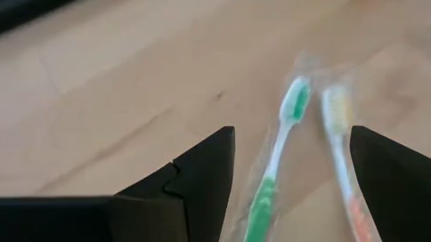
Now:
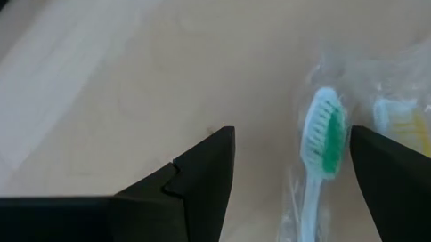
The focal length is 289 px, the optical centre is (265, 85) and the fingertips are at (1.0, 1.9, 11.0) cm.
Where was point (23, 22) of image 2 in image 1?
[104, 5]
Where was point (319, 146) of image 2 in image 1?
[289, 105]
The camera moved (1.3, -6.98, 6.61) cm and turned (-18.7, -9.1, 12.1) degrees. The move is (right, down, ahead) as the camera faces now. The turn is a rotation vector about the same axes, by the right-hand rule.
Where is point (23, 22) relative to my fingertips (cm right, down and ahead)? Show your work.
In image 1: (104, 5)
Lens distortion: small
Without the rotation = (104, 5) rotated by (18.7, 9.1, -12.1) degrees = (120, -63)
Shift in x = 120 - 23 = 97 px
Pixels from centre = 120 - 265 = -145 px
Depth = (focal length * move right - pixels from centre * move ahead) / shift = (289 * 1.3 - (-145) * 6.61) / 97 = (375.7 - (-958.45)) / 97 = 1334.15 / 97 = 13.8 cm
Right of the camera = (x - centre x) * depth / focal length = (23 - 265) * 13.8 / 289 = -11.6 cm
Down from the camera = (y - centre y) * depth / focal length = (22 - 85) * 13.8 / 289 = -3.0 cm
From the fingertips = (right, down, depth) - fingertips = (-11.6, -3.0, 13.8) - (1.0, 1.9, 11.0) = (-12.6, -4.9, 2.8) cm
Between the fingers? no
